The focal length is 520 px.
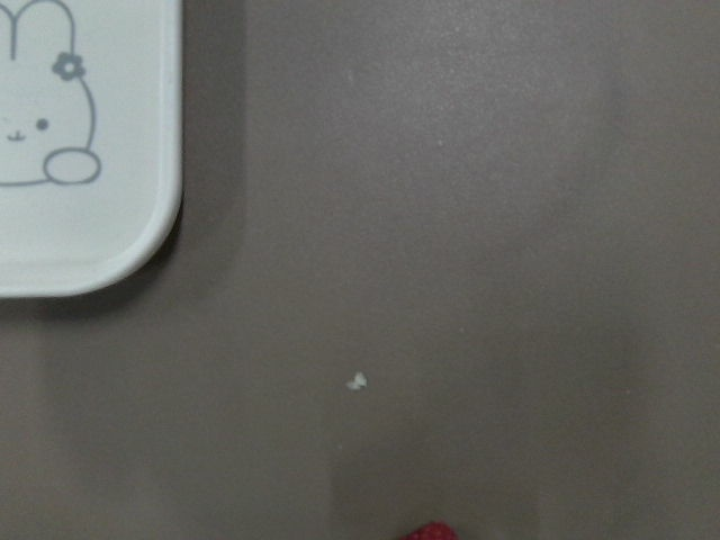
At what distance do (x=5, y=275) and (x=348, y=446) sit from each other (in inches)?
4.69

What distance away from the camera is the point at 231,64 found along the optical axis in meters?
0.17

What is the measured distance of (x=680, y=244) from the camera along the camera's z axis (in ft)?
0.54

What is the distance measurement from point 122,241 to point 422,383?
0.10 metres

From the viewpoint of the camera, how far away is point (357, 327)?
0.17 meters

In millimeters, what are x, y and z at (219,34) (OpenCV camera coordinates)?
(-47, -78, 172)

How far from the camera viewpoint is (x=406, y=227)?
16.7 cm

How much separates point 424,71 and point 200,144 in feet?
0.25

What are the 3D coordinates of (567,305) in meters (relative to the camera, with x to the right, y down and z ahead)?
(0.065, 0.012, 0.164)

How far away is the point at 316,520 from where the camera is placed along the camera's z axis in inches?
6.31

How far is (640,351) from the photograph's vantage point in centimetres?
16.3

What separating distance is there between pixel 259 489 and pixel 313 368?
0.134ft

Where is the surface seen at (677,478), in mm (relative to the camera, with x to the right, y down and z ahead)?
(98, 65, 160)

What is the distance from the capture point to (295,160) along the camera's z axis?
0.554 feet

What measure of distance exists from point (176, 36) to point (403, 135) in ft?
0.26

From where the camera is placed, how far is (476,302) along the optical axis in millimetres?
165

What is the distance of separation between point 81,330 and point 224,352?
47mm

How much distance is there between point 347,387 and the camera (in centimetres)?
16.3
